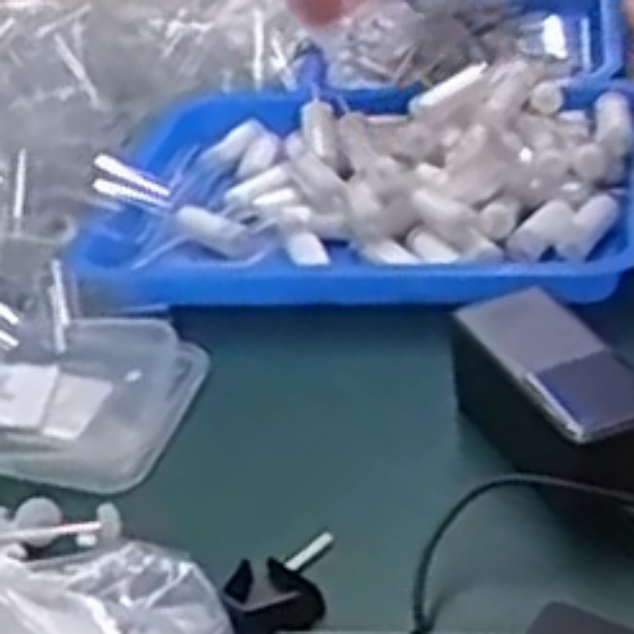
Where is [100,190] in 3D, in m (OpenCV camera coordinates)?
(-0.130, -0.076, 0.930)

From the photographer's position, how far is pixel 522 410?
0.68 meters

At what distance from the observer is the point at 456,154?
2.938 feet

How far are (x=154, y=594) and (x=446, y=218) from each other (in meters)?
0.33

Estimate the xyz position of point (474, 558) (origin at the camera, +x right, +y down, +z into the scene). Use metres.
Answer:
(0.067, 0.103, 0.637)

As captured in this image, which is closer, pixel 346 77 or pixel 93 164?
pixel 93 164

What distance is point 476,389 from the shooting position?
28.33 inches

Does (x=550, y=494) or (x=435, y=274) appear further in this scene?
(x=435, y=274)

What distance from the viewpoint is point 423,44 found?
3.547 feet

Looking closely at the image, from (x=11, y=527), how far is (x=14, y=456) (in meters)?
0.07

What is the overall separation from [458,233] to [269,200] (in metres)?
0.13

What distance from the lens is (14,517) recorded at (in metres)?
0.68

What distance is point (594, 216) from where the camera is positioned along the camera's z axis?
2.834 feet

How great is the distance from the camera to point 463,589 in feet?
2.07

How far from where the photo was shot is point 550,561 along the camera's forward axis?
635mm

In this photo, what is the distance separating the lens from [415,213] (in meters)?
0.86

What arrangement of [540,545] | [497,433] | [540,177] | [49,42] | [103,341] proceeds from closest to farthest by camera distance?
[540,545] < [497,433] < [103,341] < [540,177] < [49,42]

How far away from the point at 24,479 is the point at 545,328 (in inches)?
10.09

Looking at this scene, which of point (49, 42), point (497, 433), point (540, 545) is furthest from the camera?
point (49, 42)

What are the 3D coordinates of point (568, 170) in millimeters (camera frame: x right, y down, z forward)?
(148, -86, 893)

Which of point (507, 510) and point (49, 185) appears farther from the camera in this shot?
point (49, 185)

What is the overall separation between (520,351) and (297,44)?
48.5 cm

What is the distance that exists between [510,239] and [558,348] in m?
0.17
